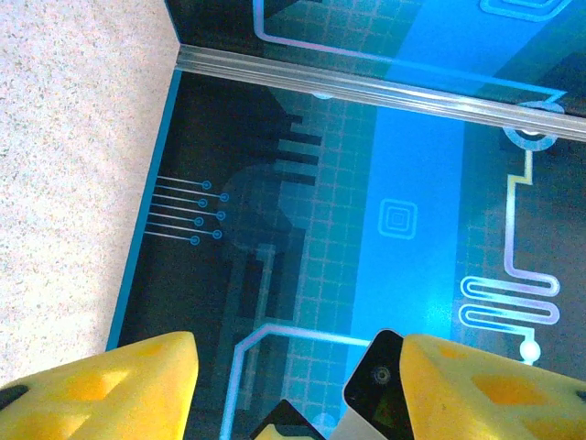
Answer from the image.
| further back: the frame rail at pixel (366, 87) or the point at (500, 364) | The frame rail at pixel (366, 87). |
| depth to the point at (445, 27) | 0.583 meters. |
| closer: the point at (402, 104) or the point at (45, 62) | The point at (45, 62). |
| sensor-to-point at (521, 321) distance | 0.702 meters. |
